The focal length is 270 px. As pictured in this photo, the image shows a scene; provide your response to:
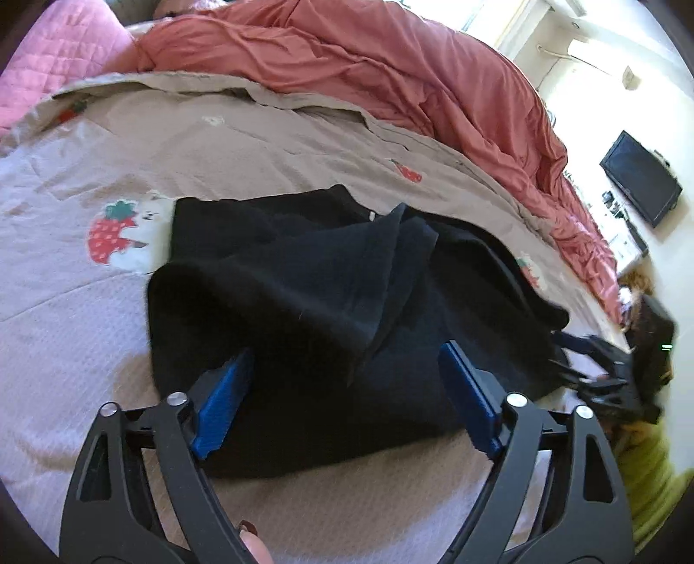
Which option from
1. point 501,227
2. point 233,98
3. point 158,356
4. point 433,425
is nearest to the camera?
point 158,356

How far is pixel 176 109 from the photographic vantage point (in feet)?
0.89

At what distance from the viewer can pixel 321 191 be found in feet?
0.83

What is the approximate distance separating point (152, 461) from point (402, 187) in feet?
1.36

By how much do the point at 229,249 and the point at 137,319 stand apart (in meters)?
0.08

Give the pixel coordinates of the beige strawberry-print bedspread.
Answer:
(108,142)

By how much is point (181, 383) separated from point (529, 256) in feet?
1.93

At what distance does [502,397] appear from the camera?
0.238 ft

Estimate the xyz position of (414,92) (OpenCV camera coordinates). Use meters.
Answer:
(0.159, -0.429, 0.498)

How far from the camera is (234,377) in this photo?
0.09 metres

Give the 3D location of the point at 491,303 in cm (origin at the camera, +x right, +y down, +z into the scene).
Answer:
(13.3, 2.5, 21.8)

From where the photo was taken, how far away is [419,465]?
0.14 metres

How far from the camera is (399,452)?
0.452ft

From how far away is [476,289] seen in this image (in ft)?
0.72

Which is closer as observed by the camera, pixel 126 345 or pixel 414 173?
pixel 126 345

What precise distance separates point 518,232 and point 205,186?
0.61 meters

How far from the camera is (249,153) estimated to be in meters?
0.28

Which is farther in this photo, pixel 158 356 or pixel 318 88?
pixel 318 88
